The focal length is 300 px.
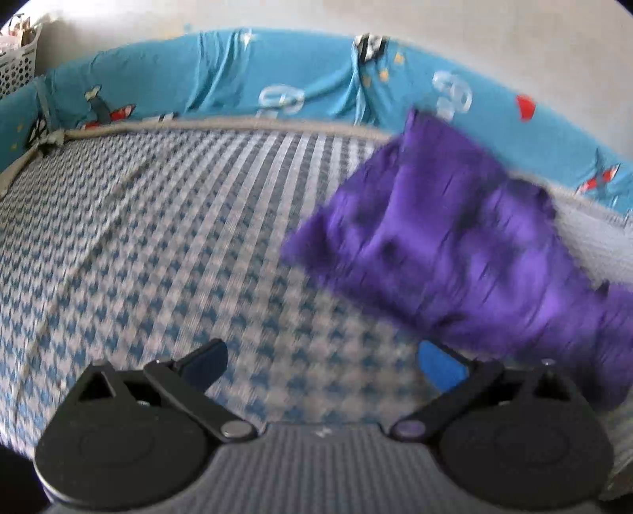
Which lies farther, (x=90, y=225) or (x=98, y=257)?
(x=90, y=225)

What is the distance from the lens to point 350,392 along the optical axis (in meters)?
0.188

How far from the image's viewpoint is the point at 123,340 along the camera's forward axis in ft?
0.602

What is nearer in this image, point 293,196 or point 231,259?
point 231,259

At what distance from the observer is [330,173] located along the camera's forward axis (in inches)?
14.27

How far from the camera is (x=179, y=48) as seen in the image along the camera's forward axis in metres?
0.359

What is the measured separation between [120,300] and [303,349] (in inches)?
6.30

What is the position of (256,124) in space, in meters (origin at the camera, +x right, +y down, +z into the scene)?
(-0.107, -0.235, 0.421)

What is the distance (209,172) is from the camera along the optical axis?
33.7cm

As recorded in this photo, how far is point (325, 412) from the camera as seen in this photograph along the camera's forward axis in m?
0.176

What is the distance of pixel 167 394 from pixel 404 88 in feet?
1.678

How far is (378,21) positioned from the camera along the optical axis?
0.402 metres

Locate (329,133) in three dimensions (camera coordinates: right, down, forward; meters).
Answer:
(0.009, -0.220, 0.435)

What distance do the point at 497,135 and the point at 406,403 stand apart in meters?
0.510

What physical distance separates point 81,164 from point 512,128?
763 mm

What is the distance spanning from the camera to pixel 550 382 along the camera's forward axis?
0.068 m

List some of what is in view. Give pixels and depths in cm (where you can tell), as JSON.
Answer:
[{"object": "blue-and-white checked woven bed cover", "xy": [158, 237], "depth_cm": 26.0}, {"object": "crumpled purple satin garment", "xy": [455, 245]}]
